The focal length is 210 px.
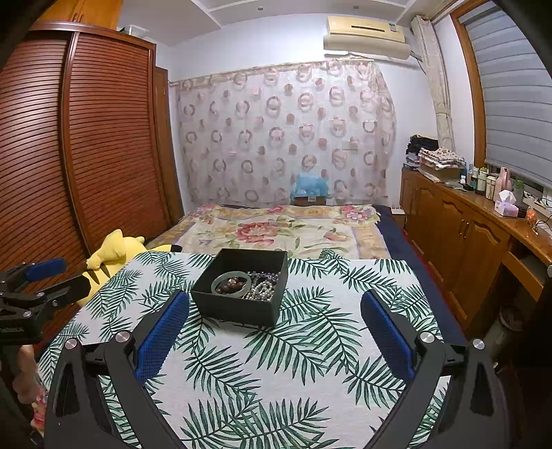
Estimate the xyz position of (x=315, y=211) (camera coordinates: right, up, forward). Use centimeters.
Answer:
(28.0, 15.3, 145.9)

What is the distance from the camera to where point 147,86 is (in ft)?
3.281

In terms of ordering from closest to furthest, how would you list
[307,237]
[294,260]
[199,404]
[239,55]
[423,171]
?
1. [199,404]
2. [294,260]
3. [307,237]
4. [423,171]
5. [239,55]

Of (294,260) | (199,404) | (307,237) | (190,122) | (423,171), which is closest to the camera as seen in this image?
(199,404)

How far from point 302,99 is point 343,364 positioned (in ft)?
7.047

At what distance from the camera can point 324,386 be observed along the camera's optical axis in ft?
0.659

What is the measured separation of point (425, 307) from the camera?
0.274 metres

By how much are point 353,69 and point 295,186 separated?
4.591 feet

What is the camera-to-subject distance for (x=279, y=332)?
0.286 m

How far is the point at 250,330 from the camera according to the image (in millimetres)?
293

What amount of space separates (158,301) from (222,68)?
7.803 ft

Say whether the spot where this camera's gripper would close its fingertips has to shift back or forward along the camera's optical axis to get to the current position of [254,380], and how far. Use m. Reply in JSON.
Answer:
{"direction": "forward", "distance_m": 0.089}

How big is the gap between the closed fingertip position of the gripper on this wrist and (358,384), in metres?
0.187

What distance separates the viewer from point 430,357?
0.160ft

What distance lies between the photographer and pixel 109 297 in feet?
1.158

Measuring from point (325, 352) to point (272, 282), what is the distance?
0.515ft

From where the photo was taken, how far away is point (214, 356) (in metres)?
0.250

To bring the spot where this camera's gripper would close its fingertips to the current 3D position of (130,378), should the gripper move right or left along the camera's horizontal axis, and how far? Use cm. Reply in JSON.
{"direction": "left", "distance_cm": 4.7}

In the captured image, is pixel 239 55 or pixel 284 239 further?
pixel 239 55

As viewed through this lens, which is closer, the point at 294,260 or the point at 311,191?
the point at 294,260

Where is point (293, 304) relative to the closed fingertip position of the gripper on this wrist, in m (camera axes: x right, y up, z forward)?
(0.030, -0.079, 0.206)

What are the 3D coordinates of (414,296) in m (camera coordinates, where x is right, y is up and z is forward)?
(0.243, -0.111, 0.302)

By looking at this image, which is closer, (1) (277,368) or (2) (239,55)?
(1) (277,368)

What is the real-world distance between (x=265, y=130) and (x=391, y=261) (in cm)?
193.5

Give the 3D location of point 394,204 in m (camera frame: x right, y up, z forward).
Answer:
(1.286, 0.304, 2.029)

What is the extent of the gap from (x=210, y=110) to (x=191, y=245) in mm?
1616

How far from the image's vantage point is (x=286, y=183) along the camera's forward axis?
2.165 m
